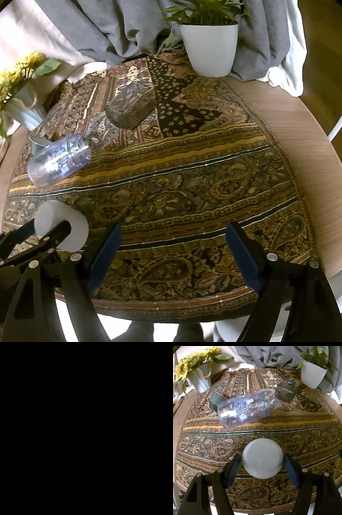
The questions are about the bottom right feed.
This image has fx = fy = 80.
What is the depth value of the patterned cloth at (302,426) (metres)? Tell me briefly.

Roughly 0.197 meters from the viewpoint.

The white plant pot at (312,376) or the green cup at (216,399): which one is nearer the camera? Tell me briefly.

The green cup is closer.

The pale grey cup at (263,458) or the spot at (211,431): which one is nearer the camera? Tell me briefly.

That's the pale grey cup at (263,458).

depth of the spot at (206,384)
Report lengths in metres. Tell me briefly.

Depth: 0.318 meters.

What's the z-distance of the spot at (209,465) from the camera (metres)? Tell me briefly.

0.154 meters from the camera.

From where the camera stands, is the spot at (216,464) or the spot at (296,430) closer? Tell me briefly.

The spot at (216,464), I think.

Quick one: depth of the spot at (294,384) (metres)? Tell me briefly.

Around 0.221 meters.

